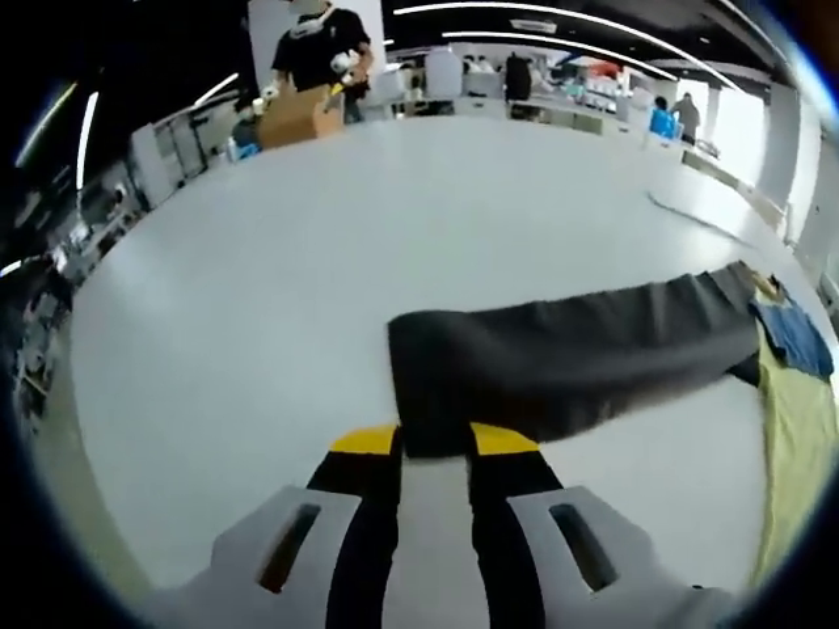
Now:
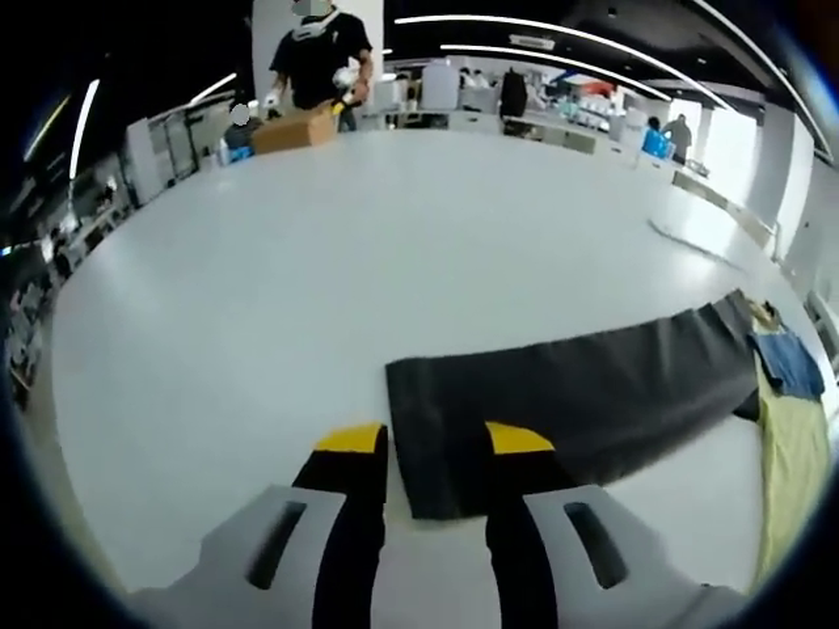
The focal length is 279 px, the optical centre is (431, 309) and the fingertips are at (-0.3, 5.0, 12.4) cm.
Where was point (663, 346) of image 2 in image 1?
[657, 306]
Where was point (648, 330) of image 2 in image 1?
[641, 292]
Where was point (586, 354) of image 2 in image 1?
[579, 312]
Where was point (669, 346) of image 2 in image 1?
[663, 306]
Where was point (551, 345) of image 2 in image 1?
[545, 304]
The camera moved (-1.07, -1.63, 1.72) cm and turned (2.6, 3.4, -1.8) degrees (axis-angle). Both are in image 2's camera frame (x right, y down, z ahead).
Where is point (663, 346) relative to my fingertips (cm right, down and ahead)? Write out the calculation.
Match in image 1: (657, 306)
Lens distortion: too large to triangulate
Depth ≈ 15.9 cm
Right of the camera ≈ 18.0 cm
Down from the camera ≈ 2.8 cm
From the fingertips = (right, down, depth) - fingertips = (18.0, 2.8, 15.9) - (-0.3, 5.0, 12.4) = (18.3, -2.2, 3.5) cm
Is that point where the fingertips would close? no
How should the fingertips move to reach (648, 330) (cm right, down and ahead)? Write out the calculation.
Match in image 1: (641, 292)
Lens distortion: too large to triangulate
Depth ≈ 17.1 cm
Right of the camera ≈ 17.1 cm
Down from the camera ≈ 1.7 cm
From the fingertips = (right, down, depth) - fingertips = (17.1, 1.7, 17.1) - (-0.3, 5.0, 12.4) = (17.4, -3.3, 4.7) cm
Is that point where the fingertips would close? no
